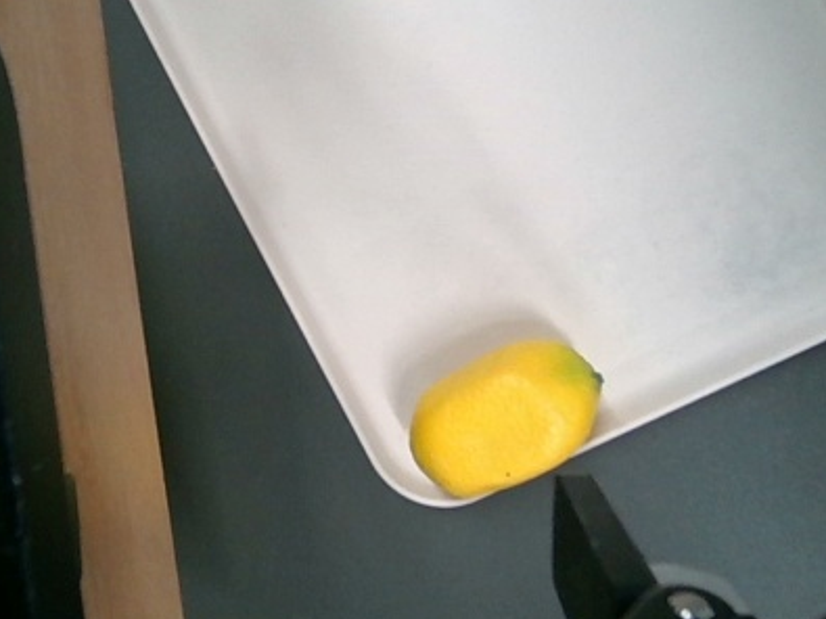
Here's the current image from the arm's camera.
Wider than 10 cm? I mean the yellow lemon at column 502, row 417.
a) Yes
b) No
b)
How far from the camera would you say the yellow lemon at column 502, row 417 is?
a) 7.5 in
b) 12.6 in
b)
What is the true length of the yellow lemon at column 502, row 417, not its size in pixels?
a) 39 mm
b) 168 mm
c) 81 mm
c)
